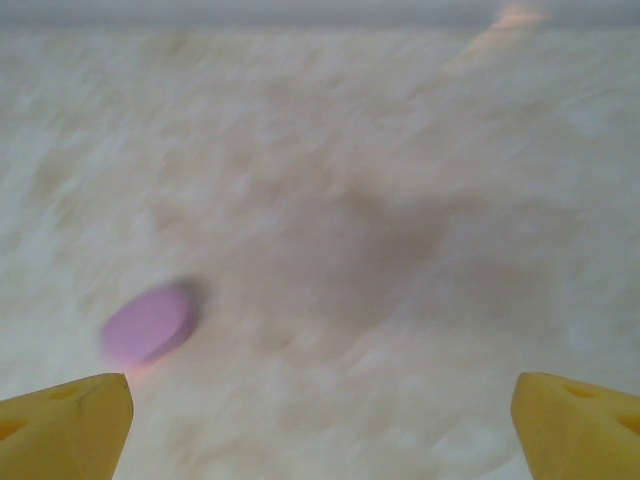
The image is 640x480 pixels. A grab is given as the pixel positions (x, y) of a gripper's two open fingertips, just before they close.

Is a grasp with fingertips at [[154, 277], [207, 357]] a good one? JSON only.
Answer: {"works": true}

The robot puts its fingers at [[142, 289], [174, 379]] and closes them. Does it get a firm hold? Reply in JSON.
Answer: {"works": true}

